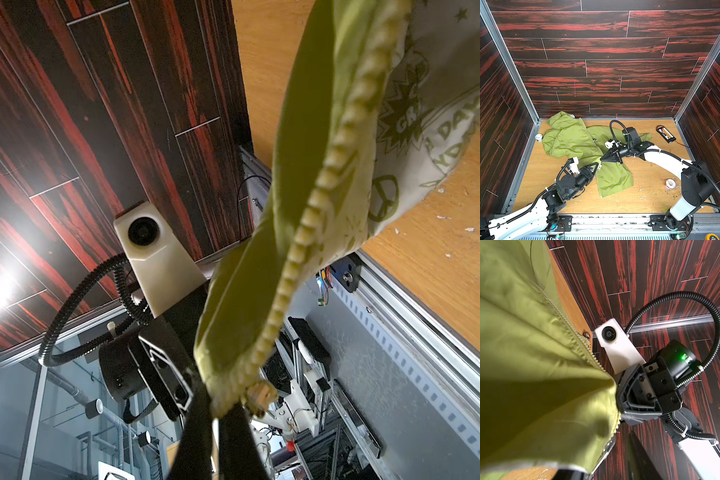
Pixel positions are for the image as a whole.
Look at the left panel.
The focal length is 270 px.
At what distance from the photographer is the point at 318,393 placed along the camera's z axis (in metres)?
0.814

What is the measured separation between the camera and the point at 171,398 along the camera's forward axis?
0.192m

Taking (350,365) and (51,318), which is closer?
(350,365)

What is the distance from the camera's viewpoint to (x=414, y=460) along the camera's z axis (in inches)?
18.59

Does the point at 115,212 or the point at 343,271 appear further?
the point at 115,212

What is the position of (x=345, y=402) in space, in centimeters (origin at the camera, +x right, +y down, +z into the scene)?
(24.0, 35.2, 65.1)

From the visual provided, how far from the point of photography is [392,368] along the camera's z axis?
0.419 meters

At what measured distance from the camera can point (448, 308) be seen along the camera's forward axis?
0.290 meters

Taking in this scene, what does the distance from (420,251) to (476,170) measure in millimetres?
98

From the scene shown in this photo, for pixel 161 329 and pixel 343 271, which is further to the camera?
pixel 343 271

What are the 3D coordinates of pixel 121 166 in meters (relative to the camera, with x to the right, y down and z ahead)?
(-0.268, -0.155, 0.578)

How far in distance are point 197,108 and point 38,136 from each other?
1.064 ft

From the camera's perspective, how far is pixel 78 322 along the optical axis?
29.62 inches

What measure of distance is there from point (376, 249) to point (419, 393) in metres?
0.193

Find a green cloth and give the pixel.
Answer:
(319, 177)

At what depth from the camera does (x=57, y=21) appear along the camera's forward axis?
16.13 inches

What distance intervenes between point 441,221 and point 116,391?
0.326 metres

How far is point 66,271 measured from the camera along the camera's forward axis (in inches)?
25.96
